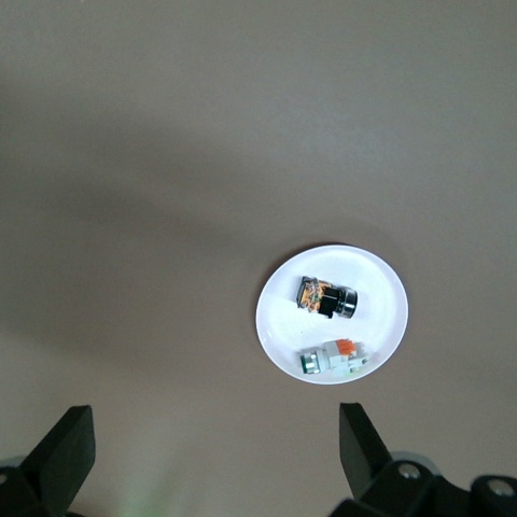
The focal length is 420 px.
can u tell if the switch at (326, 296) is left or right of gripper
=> right
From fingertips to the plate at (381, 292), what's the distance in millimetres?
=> 386mm
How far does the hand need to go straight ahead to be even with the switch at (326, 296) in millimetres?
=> 320mm
